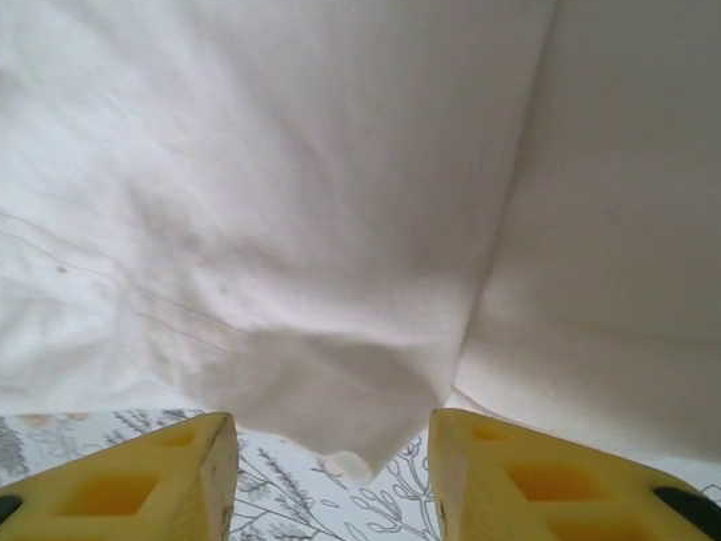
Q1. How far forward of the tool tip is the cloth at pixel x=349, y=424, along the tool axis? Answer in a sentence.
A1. Along where the gripper points, the separation between its tips and the cloth at pixel x=349, y=424 is 2.6 cm.

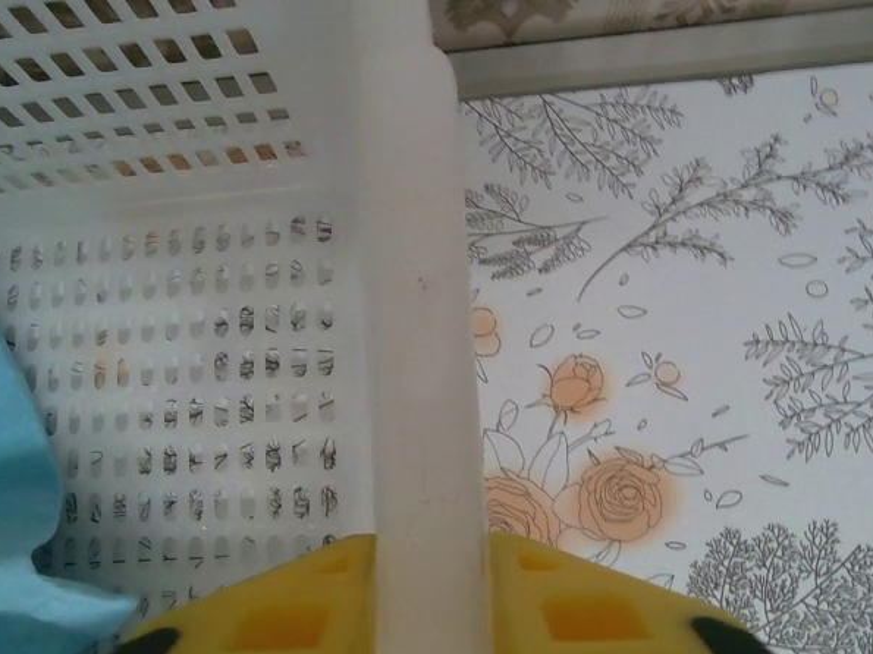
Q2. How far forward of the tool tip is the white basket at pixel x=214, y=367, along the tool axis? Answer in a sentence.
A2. Along where the gripper points, the separation between its tips and the white basket at pixel x=214, y=367 is 11.1 cm.

